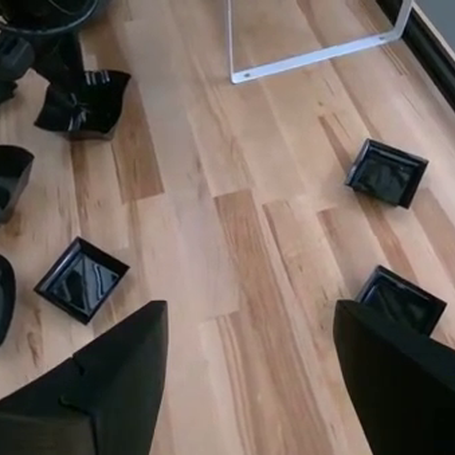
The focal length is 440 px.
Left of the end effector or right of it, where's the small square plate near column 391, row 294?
The small square plate near column 391, row 294? right.
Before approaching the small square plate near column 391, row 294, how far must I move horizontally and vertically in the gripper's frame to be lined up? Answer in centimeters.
Move 13.5 cm right and 11.3 cm down.
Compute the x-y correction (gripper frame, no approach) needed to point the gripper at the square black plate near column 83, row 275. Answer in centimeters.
It's 12.9 cm left and 10.8 cm down.
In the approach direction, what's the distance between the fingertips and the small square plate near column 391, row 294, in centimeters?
About 22.7 cm, forward only.
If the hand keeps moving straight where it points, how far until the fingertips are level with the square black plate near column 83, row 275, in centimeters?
The square black plate near column 83, row 275: 25.5 cm.
